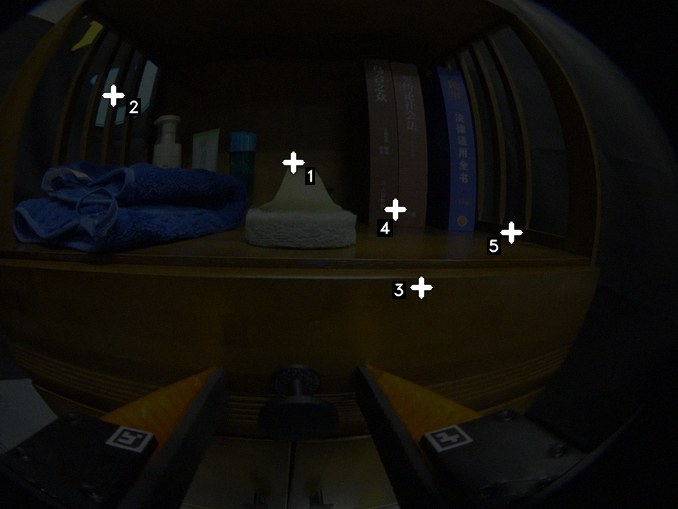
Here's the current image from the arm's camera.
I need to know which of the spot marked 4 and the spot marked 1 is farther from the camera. the spot marked 1
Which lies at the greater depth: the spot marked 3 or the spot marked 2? the spot marked 2
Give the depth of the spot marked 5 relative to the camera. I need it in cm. about 29.6 cm
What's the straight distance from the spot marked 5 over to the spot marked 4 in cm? about 15.2 cm
